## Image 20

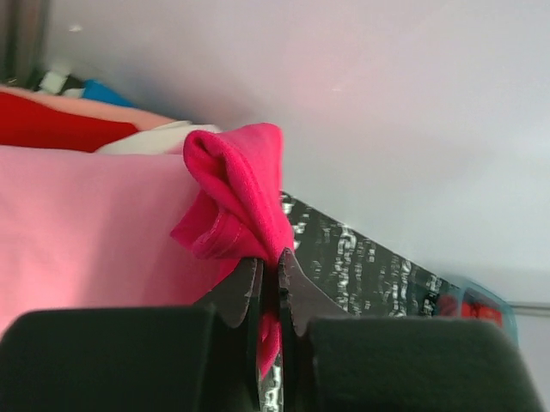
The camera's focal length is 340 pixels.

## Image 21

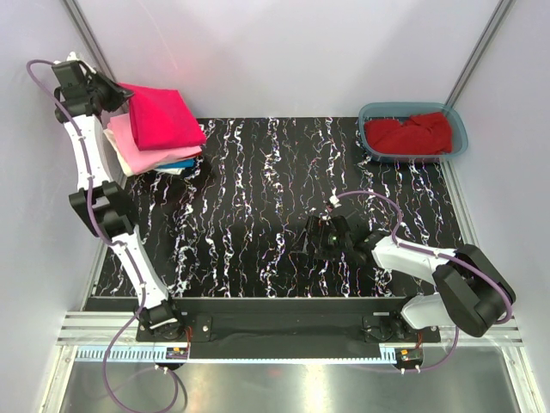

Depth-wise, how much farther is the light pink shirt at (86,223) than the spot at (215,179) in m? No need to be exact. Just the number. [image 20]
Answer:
0.10
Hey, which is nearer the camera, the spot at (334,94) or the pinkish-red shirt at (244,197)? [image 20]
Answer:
pinkish-red shirt at (244,197)
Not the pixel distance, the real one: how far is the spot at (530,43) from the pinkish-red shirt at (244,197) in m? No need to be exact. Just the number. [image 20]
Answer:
0.23
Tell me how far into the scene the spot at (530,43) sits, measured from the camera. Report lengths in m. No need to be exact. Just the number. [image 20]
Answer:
0.22
